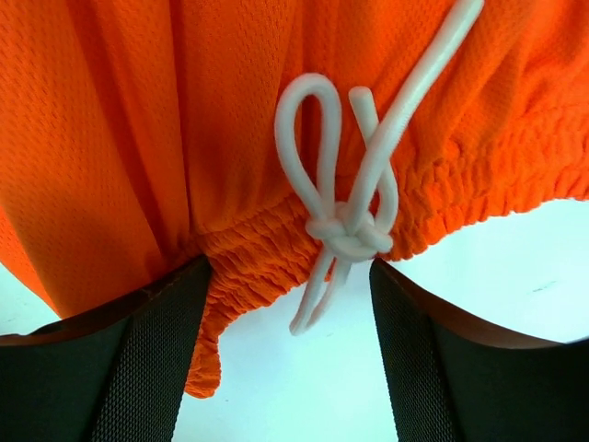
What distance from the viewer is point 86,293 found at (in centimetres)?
11.1

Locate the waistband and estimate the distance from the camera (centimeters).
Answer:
(248, 241), 13.1 centimeters

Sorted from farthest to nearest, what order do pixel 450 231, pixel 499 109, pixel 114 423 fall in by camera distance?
pixel 450 231
pixel 499 109
pixel 114 423

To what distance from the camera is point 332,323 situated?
20.9 centimetres

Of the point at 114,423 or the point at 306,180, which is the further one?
the point at 306,180

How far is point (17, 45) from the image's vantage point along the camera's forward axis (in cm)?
7.9

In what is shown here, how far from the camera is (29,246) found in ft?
0.32

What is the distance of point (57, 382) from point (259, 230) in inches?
3.05

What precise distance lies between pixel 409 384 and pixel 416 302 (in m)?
0.02

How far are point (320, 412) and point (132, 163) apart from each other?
0.25 metres

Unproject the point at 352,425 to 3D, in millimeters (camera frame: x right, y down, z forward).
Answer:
(44, 182, 313)

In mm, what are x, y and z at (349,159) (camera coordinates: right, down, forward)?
(16, -20, 126)

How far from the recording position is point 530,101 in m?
0.12

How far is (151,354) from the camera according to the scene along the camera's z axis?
3.68 inches

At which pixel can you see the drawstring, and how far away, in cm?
[347,235], 13.2 cm

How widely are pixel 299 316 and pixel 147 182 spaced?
98mm

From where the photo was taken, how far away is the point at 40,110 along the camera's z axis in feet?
0.28

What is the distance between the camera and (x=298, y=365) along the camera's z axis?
0.23 metres
